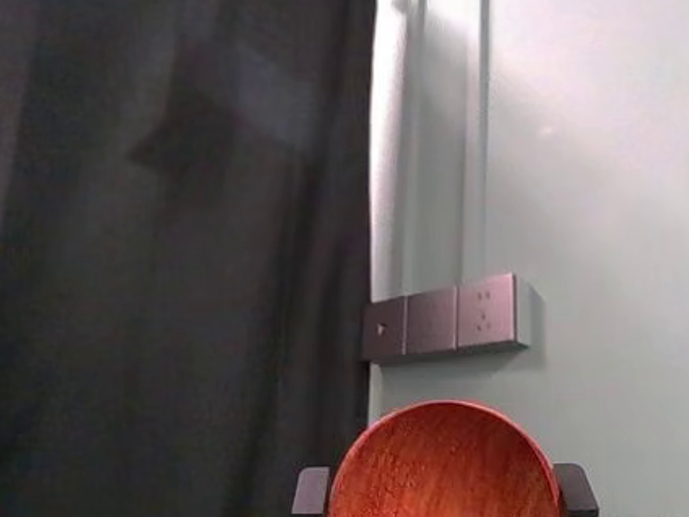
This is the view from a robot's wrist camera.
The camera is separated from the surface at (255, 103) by 101 centimetres.
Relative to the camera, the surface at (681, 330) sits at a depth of 64 centimetres.
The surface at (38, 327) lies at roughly 79 centimetres from the camera.
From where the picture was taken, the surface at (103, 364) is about 81 centimetres away.
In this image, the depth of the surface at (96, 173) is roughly 86 centimetres.
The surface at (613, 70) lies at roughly 78 centimetres from the camera.
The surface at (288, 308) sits 95 centimetres from the camera.
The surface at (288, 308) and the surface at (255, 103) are 33 centimetres apart.
